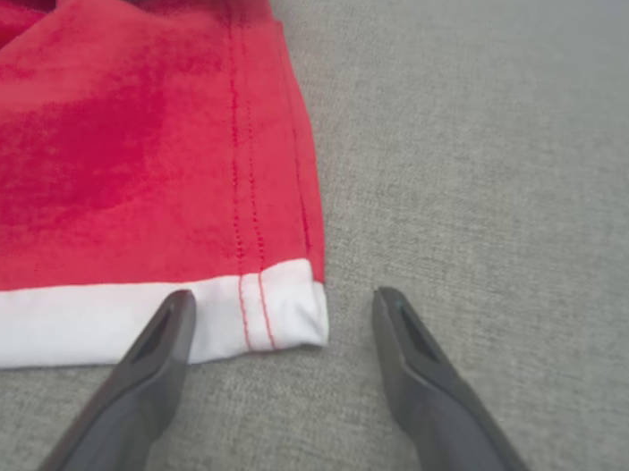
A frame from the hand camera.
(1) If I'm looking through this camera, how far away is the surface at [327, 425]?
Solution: Roughly 8.6 centimeters
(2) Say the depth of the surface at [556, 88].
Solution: Roughly 16.2 centimeters
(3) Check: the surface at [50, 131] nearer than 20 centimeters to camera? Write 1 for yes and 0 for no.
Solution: 1
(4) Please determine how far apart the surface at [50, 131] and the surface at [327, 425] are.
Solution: Roughly 9.5 centimeters
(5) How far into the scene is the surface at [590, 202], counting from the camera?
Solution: Roughly 12.6 centimeters
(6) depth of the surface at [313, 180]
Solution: Roughly 12.0 centimeters
